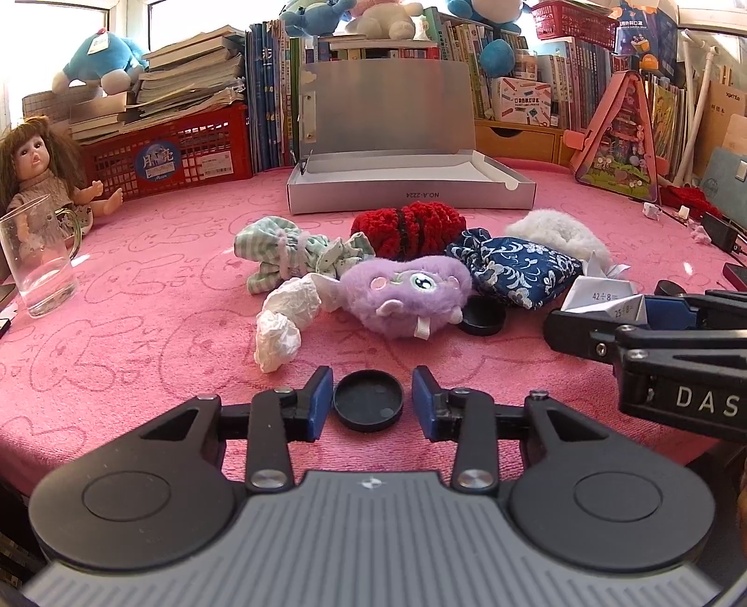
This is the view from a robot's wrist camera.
Question: Would the red crate seen at (203, 148) have to shift to the right or to the left to be centred horizontally in the shot?
Answer: right

Question: Starting from the red crate seen at (203, 148), which way in the image do you go to reach the black round cap seen at (367, 397): up or down?
Answer: down

Question: To put the purple plush where the red crate seen at (203, 148) is, should it go right or left in the photo?
Answer: left

Question: Is the green striped cloth seen at (276, 243) positioned on the right or on the left of the purple plush, as seen in the image?
Answer: left

Question: The red crate seen at (203, 148) stays where it is. Does the green striped cloth seen at (276, 243) need to move up or down in the image to get there?
Answer: up

Question: Answer down or up: on screen, which way is the black round cap seen at (367, 397) from the purple plush?
Answer: down

Question: To get the red crate seen at (203, 148) over to the black round cap seen at (367, 397), would it have to go right or left in the image?
Answer: right

